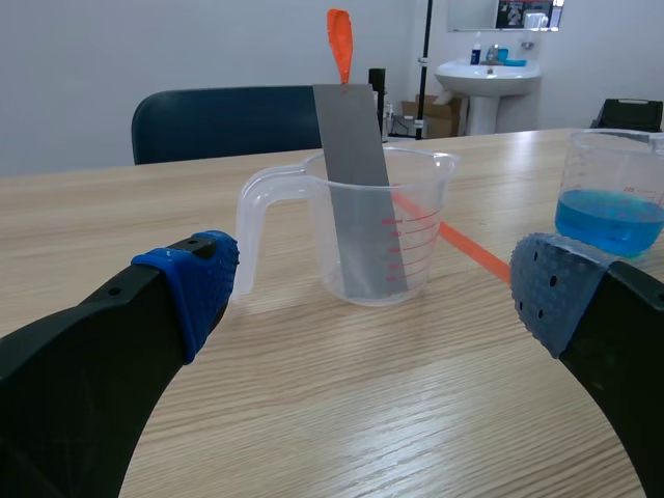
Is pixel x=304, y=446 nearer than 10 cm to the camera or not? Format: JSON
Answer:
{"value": false}
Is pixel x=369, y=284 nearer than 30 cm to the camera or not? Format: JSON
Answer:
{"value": true}
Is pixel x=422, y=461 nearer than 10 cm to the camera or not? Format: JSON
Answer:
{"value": false}
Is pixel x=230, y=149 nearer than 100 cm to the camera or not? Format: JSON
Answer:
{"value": true}
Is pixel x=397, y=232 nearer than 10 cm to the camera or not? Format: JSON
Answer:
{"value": false}
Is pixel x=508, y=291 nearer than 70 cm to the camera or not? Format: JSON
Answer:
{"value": true}
